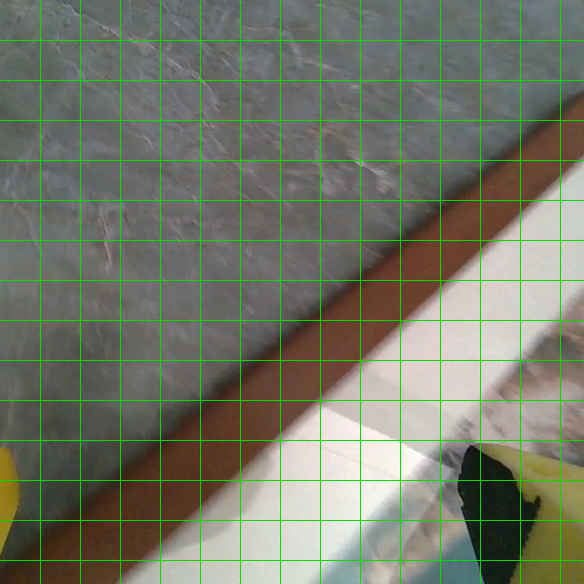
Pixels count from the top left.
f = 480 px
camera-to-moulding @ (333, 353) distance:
6.4 in.
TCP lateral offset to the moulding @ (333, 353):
Right by 1.3 in.
